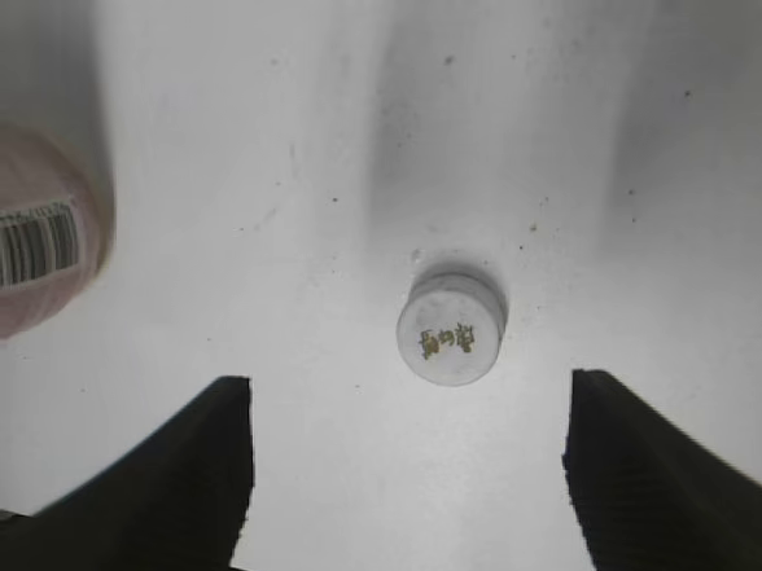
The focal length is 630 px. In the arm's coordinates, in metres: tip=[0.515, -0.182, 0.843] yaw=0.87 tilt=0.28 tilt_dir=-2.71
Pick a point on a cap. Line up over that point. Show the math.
Cap: pixel (450, 334)
Where the gripper would land: (459, 322)
Error right in the picture ≈ -0.002 m
Error up in the picture ≈ -0.004 m
Picture right, in the arm's axes = (cos(yaw), sin(yaw)) = (cos(0.87), sin(0.87)) = (0.645, 0.764)
Picture up, in the arm's axes = (-sin(yaw), cos(yaw)) = (-0.764, 0.645)
Move = error right × picture right + error up × picture up = -0.002 × (0.645, 0.764) + (-0.004) × (-0.764, 0.645) = (0.002, -0.004) m
Target = tip + move = (0.515, -0.182) + (0.002, -0.004) = (0.517, -0.186) m
Distance to move = √(0.002² + (-0.004)²) = 0.004 m
Lined up before moving (within 0.02 m)? 0.004 < 0.02, so yes
